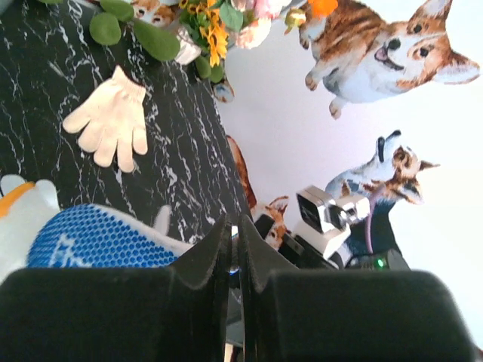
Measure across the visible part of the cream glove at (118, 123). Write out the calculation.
Actual size ≈ 13.5 cm
Endpoints: (90, 96), (146, 151)
Size in the image = √((146 - 90)² + (151 - 96)²) = 78 px
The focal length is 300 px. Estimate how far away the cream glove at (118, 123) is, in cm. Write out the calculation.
Depth = focal length · actual size / size in the image = 300 · 13.5 / 78 = 51.9 cm
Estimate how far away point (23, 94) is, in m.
0.420
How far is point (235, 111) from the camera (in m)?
0.910
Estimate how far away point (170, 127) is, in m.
0.660
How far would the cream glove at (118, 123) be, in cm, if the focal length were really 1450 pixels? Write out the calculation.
Depth = focal length · actual size / size in the image = 1450 · 13.5 / 78 = 251.0 cm
